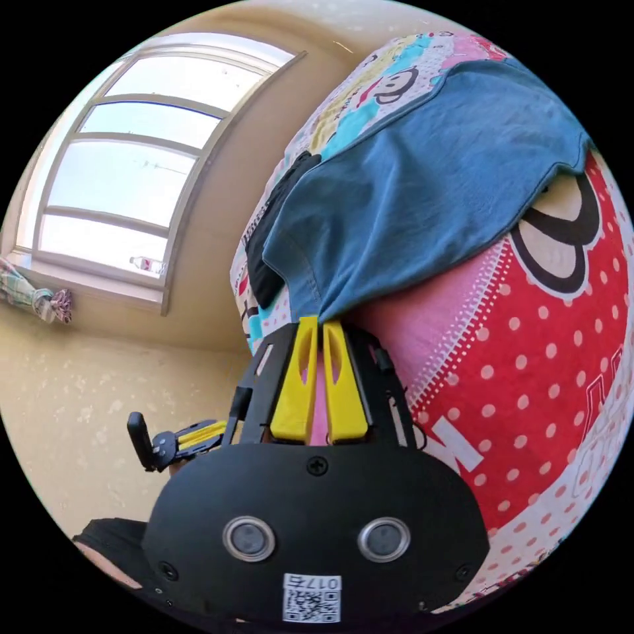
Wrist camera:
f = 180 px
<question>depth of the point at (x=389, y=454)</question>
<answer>about 4.6 centimeters</answer>
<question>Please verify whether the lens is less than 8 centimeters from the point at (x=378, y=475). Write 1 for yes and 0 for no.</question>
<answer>1</answer>
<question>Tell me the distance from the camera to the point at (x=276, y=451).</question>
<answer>about 4.7 centimeters</answer>
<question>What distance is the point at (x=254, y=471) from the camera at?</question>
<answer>about 4.1 centimeters</answer>
